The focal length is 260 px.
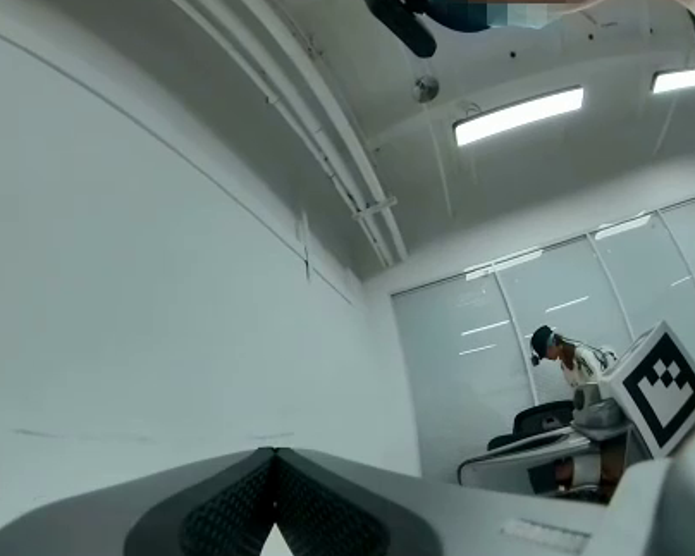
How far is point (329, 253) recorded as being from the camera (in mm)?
2227

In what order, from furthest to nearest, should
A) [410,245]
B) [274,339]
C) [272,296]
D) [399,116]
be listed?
1. [410,245]
2. [399,116]
3. [272,296]
4. [274,339]

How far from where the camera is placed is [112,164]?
22.75 inches

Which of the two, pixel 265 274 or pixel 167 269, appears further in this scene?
pixel 265 274

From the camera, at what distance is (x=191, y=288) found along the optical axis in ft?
2.42

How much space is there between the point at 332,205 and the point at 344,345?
5.249ft

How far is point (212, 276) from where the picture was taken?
85.2 cm

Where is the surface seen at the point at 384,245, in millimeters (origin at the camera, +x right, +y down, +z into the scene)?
(358, -316, 2623)

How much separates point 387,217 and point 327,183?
92.2cm

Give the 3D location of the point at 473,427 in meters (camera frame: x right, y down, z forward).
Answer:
(1.140, 1.190, 1.989)

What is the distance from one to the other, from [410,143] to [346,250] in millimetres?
1289

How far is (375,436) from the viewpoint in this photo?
6.321ft

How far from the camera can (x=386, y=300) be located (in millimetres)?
2751

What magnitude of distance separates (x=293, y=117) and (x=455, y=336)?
2.15 m

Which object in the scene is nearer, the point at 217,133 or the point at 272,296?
the point at 272,296

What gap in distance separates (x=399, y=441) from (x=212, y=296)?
2069 mm

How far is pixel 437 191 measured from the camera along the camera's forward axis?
312.4cm

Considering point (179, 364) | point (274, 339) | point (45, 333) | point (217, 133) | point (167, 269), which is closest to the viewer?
point (45, 333)

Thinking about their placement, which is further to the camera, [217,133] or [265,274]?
[217,133]

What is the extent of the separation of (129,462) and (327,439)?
1.05m

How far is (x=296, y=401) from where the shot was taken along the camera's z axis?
42.24 inches

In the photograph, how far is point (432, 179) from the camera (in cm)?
310.6

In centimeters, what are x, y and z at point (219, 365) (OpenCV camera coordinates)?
(-40.7, 28.0, 73.3)
